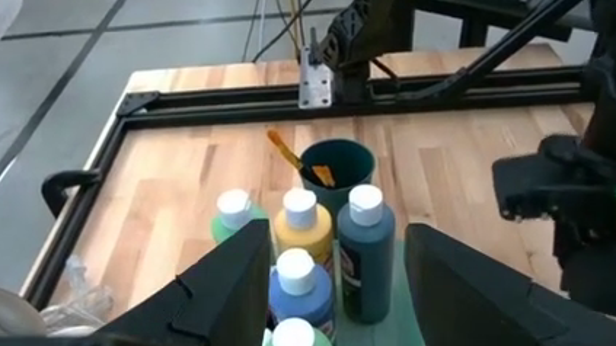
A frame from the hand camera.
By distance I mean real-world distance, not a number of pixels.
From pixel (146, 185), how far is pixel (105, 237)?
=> Around 9.8 centimeters.
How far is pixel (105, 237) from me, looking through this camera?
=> Around 59.3 centimeters.
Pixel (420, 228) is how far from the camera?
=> Around 10.3 centimeters.
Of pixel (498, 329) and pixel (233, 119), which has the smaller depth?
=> Pixel (498, 329).
